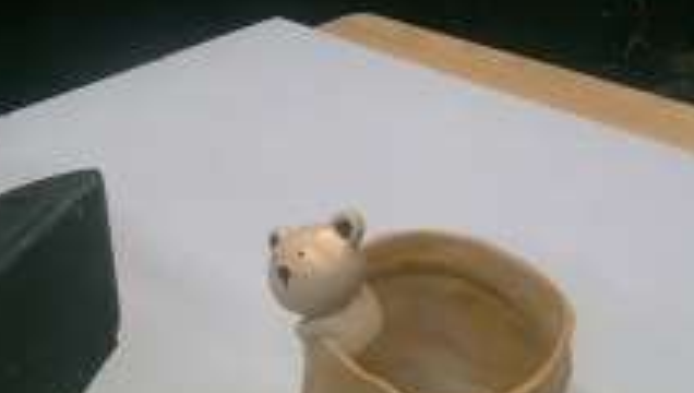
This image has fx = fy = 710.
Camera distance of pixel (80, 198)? Pixel (80, 198) sits about 0.081 meters away.
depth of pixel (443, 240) Estimated at 0.233 meters.
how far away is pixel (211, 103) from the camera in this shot 0.507 meters, roughly.
